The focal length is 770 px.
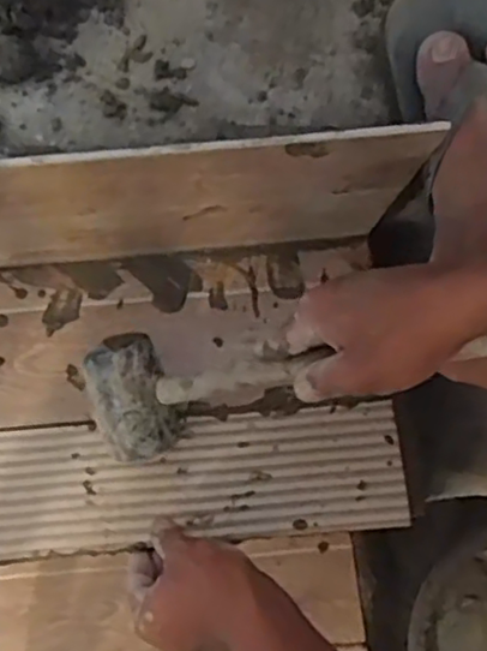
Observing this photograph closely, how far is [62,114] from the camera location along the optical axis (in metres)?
0.51

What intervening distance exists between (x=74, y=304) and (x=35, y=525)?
18.3cm

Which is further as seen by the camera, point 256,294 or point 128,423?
point 256,294

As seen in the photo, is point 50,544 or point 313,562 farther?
point 313,562

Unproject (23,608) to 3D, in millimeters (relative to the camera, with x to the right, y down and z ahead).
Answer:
(-240, 307, 822)

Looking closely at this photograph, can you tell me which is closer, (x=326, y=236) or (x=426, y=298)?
(x=426, y=298)

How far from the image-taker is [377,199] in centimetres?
57.9

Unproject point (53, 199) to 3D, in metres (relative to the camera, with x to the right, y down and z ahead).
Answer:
(-0.128, -0.084, 0.502)

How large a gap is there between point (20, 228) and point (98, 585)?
17.47 inches

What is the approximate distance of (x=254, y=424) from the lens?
63.5cm

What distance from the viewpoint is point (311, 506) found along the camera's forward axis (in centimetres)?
62.4

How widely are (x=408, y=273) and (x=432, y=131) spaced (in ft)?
0.28

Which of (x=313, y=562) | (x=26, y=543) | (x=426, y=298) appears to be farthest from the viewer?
(x=313, y=562)

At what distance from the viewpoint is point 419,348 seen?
17.67 inches

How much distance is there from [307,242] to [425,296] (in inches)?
9.49

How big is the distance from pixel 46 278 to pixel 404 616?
0.55 meters

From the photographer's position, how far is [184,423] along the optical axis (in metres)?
0.63

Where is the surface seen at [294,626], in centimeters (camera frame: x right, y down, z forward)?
(2.9, 18.0, 47.1)

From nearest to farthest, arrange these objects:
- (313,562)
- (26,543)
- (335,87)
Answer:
(335,87)
(26,543)
(313,562)

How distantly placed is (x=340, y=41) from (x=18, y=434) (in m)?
0.39

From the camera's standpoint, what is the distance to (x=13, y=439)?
61.7 centimetres

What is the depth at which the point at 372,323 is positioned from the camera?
1.467ft

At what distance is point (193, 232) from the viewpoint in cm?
60.7
